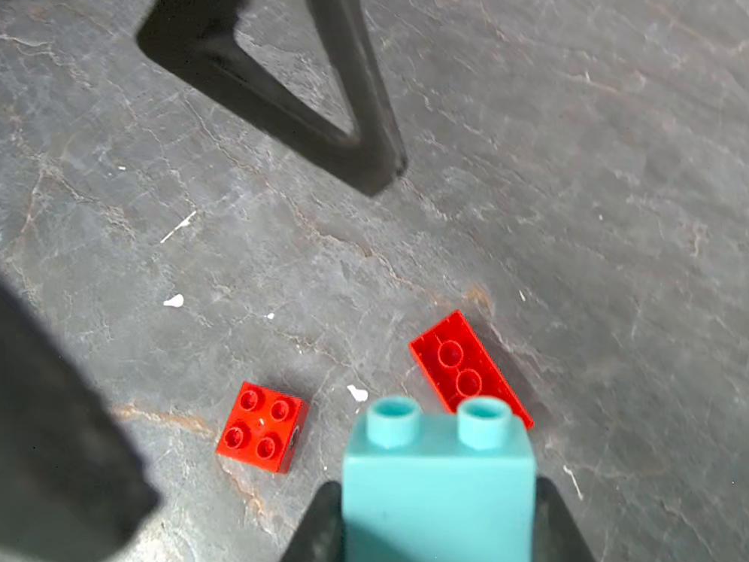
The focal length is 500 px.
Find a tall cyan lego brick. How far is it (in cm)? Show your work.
Location: (436, 472)
Edges: (346, 529), (532, 529)
Apparent span = 532 - 346 = 186 px
Physical span ≈ 3.0 cm
Depth = focal length × physical span / apparent span = 500 × 3.0 / 186 = 8.1 cm
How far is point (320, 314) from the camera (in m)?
0.286
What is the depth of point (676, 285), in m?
0.298
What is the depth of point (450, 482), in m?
0.081
